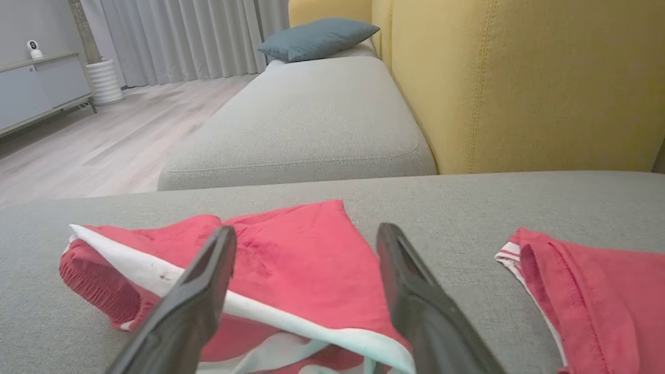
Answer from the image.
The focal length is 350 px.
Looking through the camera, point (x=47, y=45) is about 2.77 metres away.
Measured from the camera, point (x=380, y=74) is 1.22 metres away.
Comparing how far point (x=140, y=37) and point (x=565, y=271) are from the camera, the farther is point (x=140, y=37).
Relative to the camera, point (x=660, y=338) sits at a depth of 0.18 metres.
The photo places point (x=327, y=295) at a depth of 0.21 metres.
